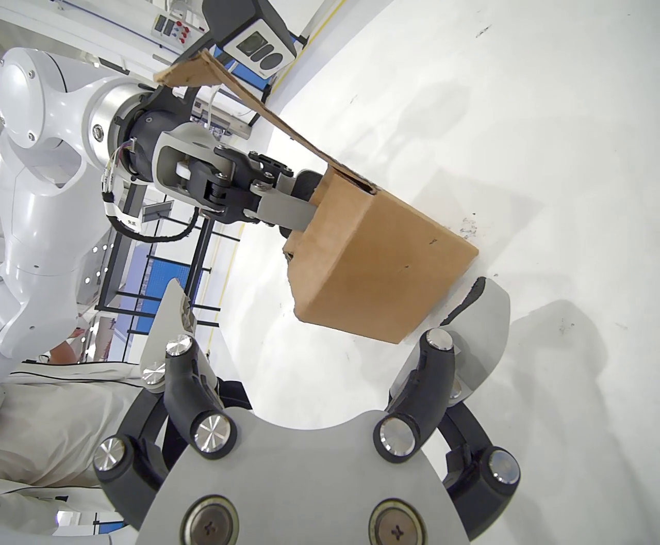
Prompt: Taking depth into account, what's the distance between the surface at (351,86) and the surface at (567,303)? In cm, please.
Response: Close to 36.4 cm.

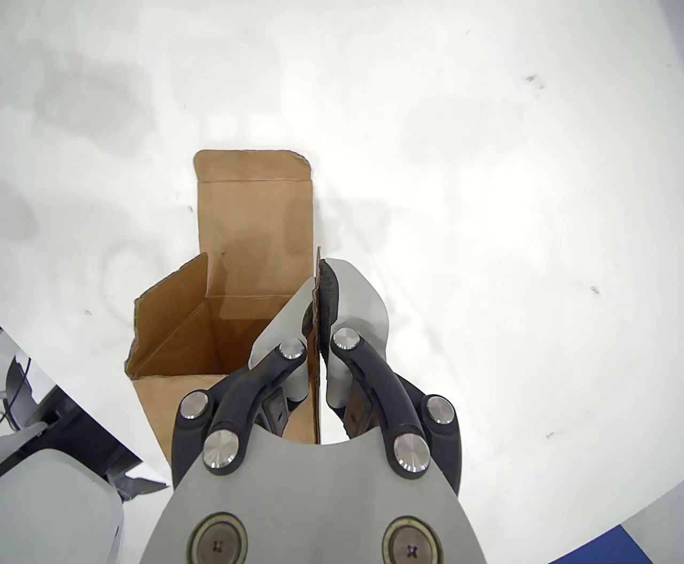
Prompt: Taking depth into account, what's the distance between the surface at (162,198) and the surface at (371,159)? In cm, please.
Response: Close to 14.7 cm.

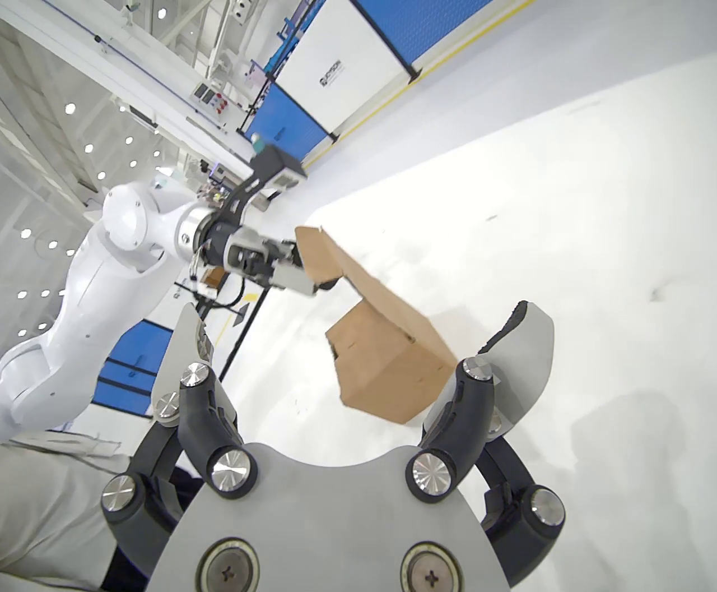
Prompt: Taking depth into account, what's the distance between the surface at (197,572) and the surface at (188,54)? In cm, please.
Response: Close to 649.5 cm.

